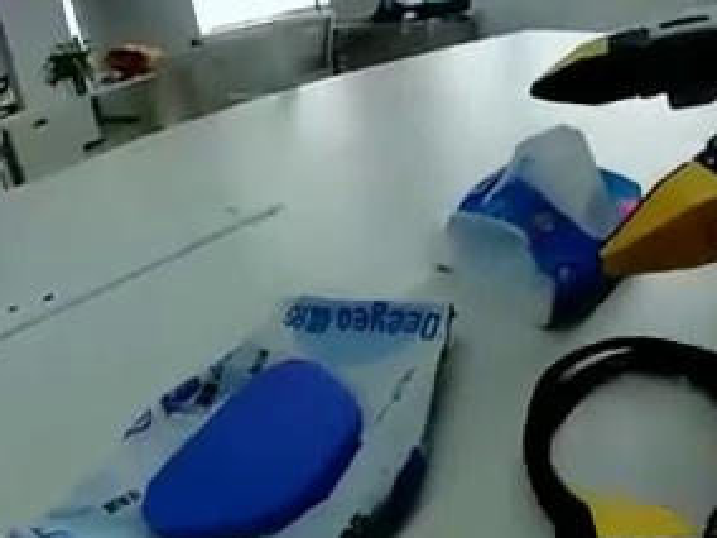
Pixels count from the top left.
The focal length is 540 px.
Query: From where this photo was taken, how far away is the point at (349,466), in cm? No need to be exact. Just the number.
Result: 20
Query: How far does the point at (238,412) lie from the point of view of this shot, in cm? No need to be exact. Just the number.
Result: 23
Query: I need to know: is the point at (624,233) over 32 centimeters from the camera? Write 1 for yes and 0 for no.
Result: 0
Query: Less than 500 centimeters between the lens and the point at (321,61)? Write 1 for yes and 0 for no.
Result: 1
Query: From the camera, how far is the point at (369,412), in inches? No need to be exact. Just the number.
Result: 9
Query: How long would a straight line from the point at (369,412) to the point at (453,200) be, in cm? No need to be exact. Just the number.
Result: 28
